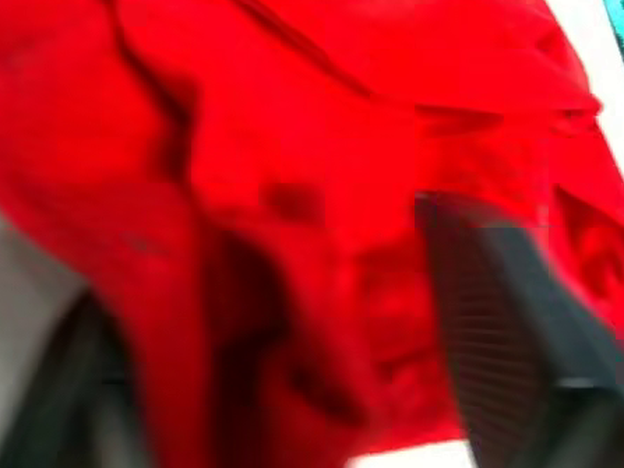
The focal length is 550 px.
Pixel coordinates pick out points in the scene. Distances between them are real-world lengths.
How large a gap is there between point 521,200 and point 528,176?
0.010 metres

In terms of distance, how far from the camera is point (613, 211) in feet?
0.754

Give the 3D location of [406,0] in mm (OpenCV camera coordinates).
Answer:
(31, -75, 174)

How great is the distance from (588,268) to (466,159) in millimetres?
95

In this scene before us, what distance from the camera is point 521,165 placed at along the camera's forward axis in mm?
178

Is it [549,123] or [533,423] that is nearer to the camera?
[533,423]

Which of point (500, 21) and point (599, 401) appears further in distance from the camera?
point (500, 21)

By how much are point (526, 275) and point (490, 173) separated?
0.372 feet

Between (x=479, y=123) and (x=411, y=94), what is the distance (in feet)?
0.095

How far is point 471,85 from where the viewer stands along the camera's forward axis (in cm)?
18.0

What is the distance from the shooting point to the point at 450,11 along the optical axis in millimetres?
186

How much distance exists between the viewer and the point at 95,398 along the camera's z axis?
0.060 meters

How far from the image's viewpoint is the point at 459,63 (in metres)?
0.181

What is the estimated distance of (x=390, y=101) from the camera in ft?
0.533

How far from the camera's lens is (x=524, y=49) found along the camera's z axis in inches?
7.80

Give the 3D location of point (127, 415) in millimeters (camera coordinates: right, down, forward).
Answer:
(-22, 21, 64)

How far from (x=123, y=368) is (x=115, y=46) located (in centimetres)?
6.2

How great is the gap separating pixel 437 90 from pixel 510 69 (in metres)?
0.037

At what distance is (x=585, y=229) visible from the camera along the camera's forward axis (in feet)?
0.752

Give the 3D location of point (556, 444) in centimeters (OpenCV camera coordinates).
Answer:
(2.8, 2.4, 6.5)
